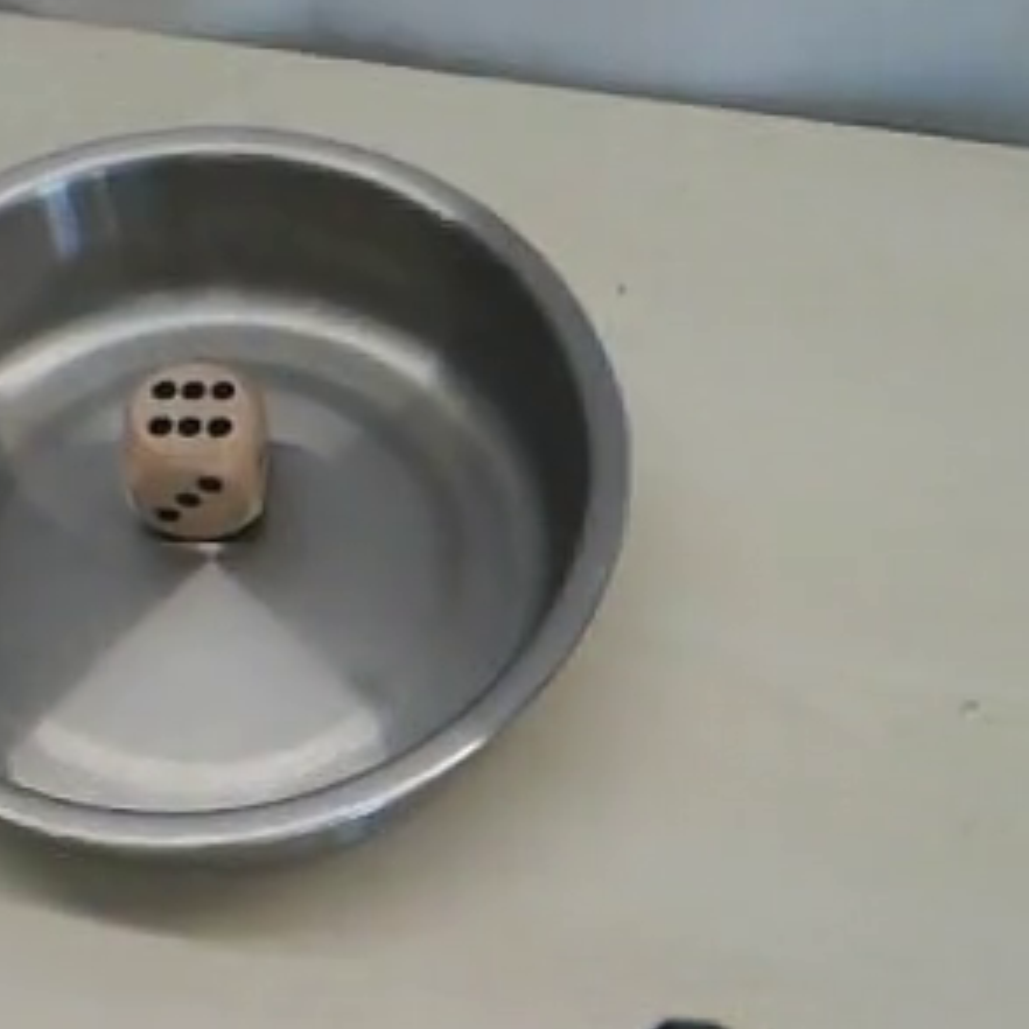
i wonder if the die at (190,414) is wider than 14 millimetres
yes
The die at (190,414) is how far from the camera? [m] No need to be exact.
Around 0.37 metres.
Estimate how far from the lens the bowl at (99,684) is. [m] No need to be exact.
About 0.38 metres.
